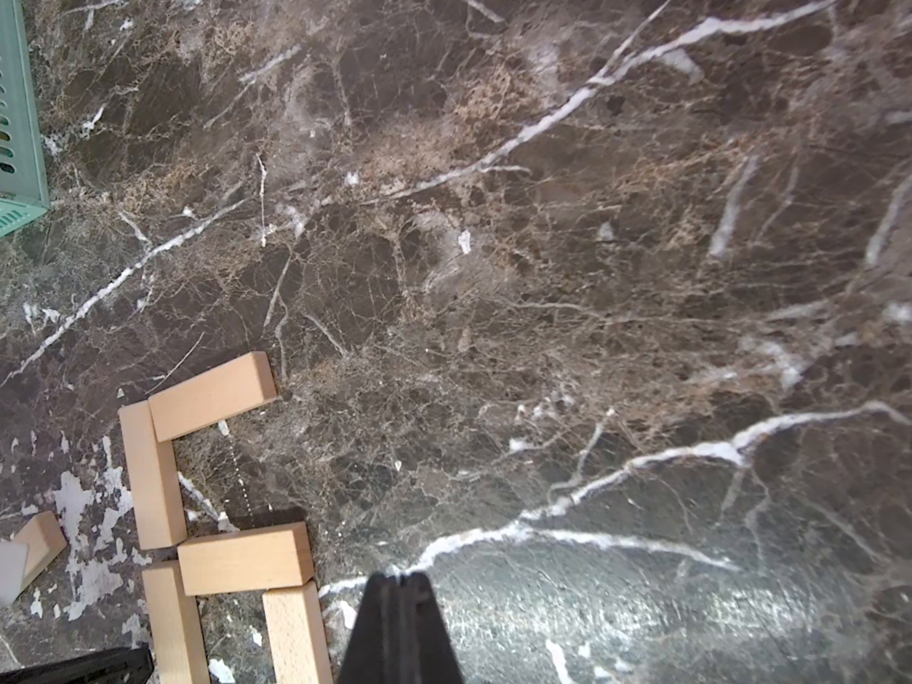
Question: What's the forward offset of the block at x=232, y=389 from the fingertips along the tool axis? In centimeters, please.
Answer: 18.6 cm forward.

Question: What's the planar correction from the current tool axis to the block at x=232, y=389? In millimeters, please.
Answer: You'd move 101 mm left and 79 mm down.

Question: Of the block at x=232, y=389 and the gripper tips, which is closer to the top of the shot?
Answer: The block at x=232, y=389 is nearer the top of the shot than the gripper tips.

